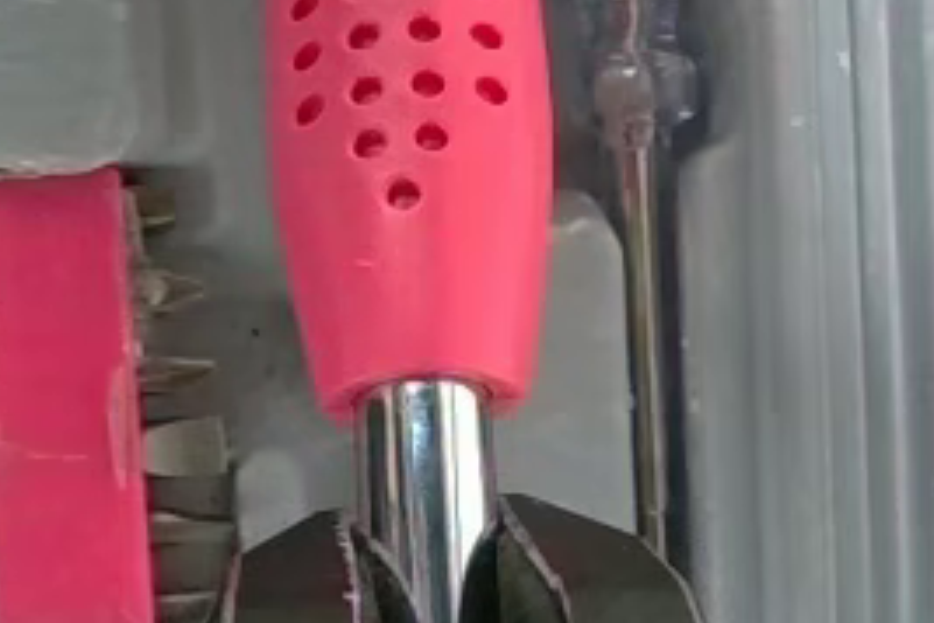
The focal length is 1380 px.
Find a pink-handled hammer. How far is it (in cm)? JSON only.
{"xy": [400, 19], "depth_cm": 9.8}
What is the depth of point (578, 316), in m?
0.126
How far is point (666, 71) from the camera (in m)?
0.125
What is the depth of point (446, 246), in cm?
9.6
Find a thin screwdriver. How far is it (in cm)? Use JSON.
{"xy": [620, 50], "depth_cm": 12.6}
